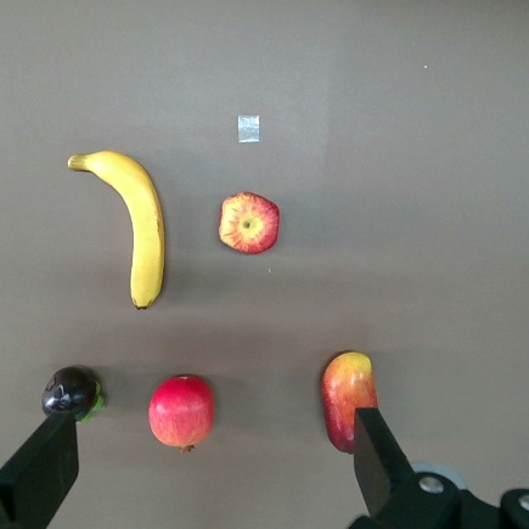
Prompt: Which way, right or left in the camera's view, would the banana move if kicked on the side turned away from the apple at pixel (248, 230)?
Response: right

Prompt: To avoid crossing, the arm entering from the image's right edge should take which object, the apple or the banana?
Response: the apple

